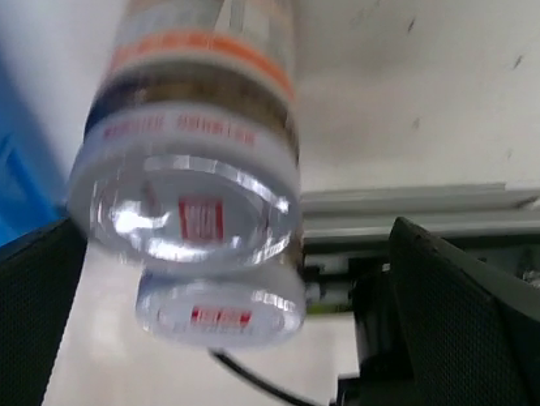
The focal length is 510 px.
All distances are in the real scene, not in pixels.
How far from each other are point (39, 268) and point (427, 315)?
91 millimetres

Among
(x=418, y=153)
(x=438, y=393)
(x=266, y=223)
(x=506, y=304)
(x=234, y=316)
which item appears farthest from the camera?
(x=418, y=153)

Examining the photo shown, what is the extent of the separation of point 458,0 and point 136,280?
0.274m

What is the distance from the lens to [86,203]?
13.1 centimetres

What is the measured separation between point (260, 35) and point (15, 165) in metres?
0.131

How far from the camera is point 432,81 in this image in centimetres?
22.0

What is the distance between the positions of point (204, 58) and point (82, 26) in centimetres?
9.6

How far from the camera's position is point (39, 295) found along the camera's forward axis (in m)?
0.121

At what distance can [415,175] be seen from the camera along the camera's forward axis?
0.897 feet

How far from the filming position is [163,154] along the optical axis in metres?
0.116

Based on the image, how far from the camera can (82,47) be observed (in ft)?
0.672

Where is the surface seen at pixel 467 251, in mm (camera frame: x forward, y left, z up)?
(317, -121, -29)

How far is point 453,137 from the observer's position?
24.9 centimetres

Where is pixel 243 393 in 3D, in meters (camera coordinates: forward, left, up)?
(0.600, 0.031, -0.219)

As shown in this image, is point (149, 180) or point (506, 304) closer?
point (506, 304)

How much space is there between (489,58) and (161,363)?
42.5cm

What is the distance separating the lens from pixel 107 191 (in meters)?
0.127

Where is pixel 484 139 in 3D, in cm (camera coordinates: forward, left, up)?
(25.0, -10.5, 3.1)

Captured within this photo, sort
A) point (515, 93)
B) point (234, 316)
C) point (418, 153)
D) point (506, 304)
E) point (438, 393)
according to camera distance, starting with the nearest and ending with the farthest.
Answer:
point (506, 304)
point (438, 393)
point (234, 316)
point (515, 93)
point (418, 153)

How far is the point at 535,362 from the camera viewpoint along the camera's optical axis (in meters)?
0.073

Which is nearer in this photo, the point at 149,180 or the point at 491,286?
the point at 491,286
